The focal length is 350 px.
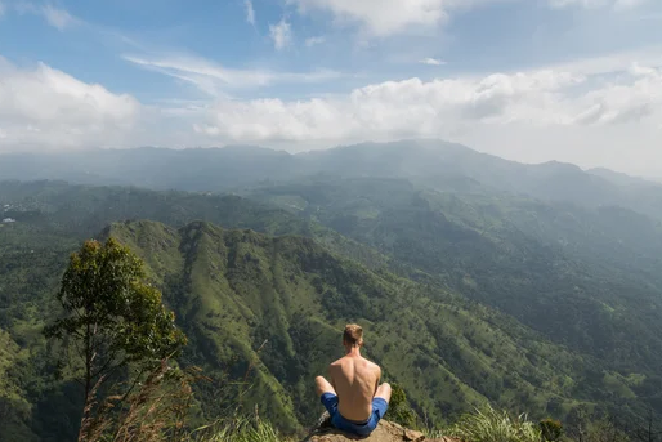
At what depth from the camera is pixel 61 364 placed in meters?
11.9

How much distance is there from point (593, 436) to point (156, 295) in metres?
12.5

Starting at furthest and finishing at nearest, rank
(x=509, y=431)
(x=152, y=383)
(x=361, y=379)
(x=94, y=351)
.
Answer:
(x=94, y=351), (x=509, y=431), (x=361, y=379), (x=152, y=383)

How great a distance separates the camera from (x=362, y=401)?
16.7ft

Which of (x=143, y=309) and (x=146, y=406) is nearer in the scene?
(x=146, y=406)

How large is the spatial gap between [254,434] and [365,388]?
1983 millimetres

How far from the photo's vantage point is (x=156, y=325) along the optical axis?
11.4 m

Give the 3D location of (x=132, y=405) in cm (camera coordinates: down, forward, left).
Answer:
(174, 328, 187)

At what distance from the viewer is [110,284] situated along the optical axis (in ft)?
35.2

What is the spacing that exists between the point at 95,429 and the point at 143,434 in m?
0.52

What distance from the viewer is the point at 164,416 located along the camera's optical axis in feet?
12.8

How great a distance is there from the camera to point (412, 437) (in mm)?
5835

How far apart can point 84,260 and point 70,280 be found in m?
0.69

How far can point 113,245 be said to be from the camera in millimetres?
11426

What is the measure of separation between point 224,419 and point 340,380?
5.93 feet

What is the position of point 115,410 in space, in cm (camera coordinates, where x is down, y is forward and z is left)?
(257, 470, 291)

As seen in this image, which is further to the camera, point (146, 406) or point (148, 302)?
point (148, 302)

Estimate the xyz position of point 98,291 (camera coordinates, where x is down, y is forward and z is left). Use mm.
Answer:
(2171, 10629, 7003)

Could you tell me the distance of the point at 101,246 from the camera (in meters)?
11.3

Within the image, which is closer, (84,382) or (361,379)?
(361,379)

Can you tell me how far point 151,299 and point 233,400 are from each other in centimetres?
787

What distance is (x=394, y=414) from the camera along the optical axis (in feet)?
95.7

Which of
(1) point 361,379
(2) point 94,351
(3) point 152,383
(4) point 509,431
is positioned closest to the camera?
(3) point 152,383
